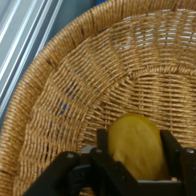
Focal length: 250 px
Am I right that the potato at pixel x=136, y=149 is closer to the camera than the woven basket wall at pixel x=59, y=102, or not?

Yes

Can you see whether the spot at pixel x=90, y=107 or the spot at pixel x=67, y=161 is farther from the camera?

The spot at pixel x=90, y=107, it's more distant.

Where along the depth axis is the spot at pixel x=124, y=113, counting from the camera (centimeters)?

It's roughly 24.8 centimeters from the lens.

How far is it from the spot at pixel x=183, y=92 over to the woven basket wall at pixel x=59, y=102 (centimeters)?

About 12.2 centimeters apart.

